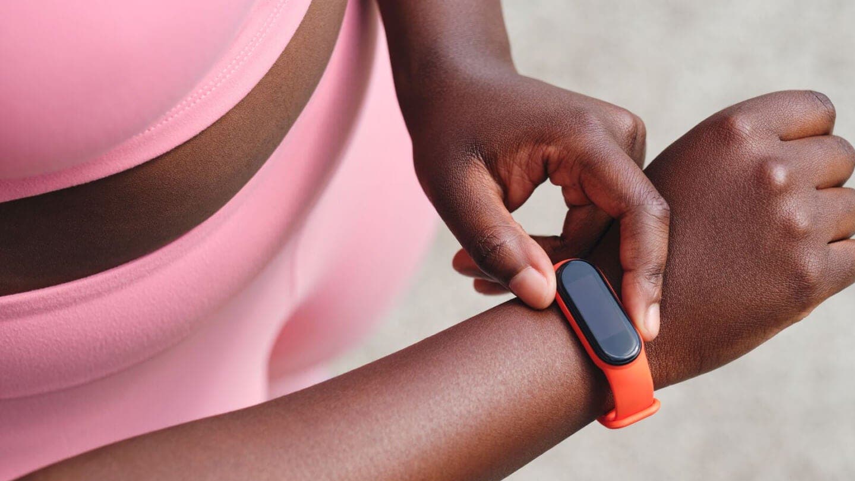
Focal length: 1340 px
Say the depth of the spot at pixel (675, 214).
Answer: Looks like 0.426 meters.
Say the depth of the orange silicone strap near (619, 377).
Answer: Looks like 0.405 meters.
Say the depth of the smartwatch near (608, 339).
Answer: Looks like 0.405 meters.
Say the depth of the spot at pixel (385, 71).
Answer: Looks like 0.485 meters.
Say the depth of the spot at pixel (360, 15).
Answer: Looks like 0.457 meters.
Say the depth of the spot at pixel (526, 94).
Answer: Looks like 0.438 meters.
